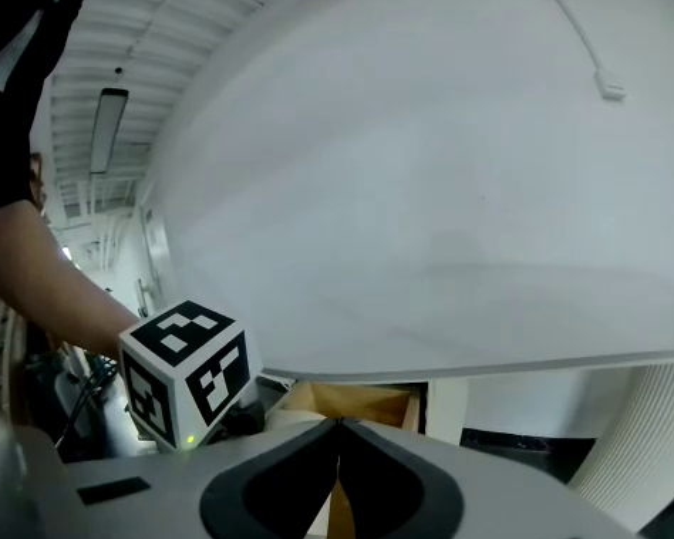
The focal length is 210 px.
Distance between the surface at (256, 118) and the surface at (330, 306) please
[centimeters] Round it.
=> 95 centimeters
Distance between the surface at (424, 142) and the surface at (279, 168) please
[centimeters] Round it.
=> 59 centimeters
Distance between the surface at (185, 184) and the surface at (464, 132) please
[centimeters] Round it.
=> 164 centimeters
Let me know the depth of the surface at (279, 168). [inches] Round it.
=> 35 inches
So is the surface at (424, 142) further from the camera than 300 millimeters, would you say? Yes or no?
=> Yes
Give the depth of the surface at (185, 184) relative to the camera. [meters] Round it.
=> 1.34 meters
